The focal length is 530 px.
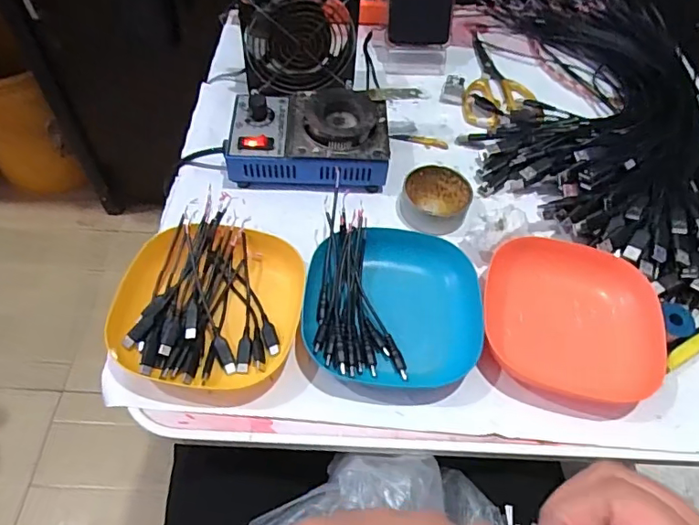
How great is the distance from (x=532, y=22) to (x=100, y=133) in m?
0.746

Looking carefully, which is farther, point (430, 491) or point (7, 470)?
point (7, 470)

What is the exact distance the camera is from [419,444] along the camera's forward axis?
38.5cm

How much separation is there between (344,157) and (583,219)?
0.727ft

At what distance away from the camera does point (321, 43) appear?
553 millimetres

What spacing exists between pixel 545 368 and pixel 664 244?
159 mm

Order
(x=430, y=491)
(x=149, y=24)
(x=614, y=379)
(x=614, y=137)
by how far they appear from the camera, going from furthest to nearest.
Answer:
(x=149, y=24) → (x=614, y=137) → (x=614, y=379) → (x=430, y=491)

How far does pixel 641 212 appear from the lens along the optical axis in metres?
0.470

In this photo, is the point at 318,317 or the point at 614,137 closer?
the point at 318,317

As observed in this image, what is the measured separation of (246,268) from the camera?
1.459ft

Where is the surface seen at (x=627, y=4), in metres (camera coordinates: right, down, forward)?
(0.352, -0.327, 0.670)

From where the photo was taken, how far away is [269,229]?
485mm

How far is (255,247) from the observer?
452 mm

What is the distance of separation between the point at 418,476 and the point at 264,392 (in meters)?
0.126

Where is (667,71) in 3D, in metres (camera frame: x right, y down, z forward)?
(0.354, -0.212, 0.589)

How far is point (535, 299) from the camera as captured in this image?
44.6 centimetres

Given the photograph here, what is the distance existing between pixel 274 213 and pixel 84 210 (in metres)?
0.795

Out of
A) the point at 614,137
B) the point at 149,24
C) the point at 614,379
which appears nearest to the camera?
the point at 614,379

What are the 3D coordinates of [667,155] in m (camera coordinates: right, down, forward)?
(0.310, -0.104, 0.515)

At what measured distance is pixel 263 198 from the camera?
0.508 m

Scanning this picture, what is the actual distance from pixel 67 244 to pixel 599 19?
3.257 ft

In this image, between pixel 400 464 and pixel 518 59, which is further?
pixel 518 59

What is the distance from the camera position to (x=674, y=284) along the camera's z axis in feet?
1.479
